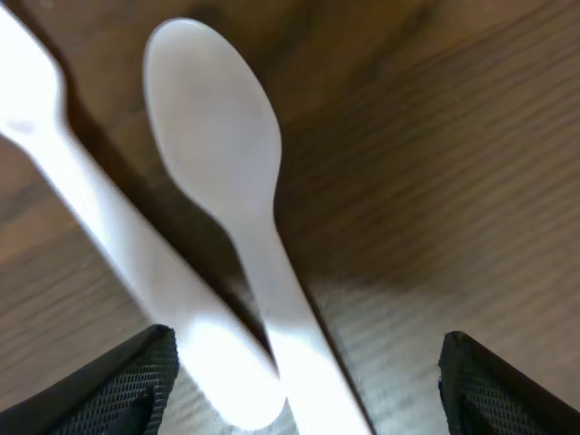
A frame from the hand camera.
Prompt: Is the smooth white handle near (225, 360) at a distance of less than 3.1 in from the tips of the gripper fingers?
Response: Yep.

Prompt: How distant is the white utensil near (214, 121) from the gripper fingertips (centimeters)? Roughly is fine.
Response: Around 7 cm.

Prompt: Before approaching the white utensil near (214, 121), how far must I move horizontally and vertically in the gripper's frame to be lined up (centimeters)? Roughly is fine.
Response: Left 3 cm / up 5 cm.

